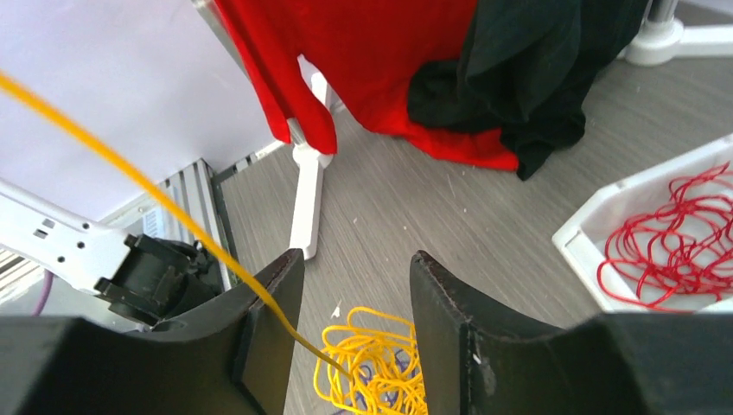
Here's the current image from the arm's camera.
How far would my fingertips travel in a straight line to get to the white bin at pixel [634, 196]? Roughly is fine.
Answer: 29 cm.
